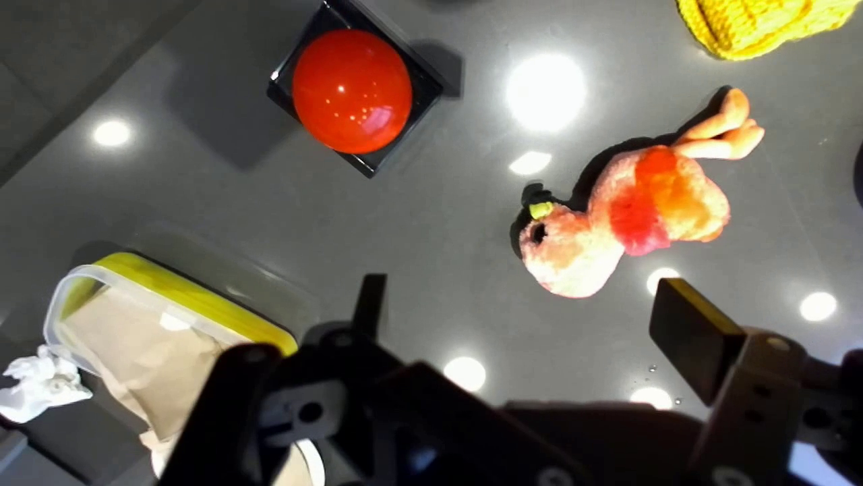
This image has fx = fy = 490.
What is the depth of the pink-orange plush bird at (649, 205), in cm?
41.6
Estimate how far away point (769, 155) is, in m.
0.454
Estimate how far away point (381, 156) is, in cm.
45.3
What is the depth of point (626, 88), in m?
0.437
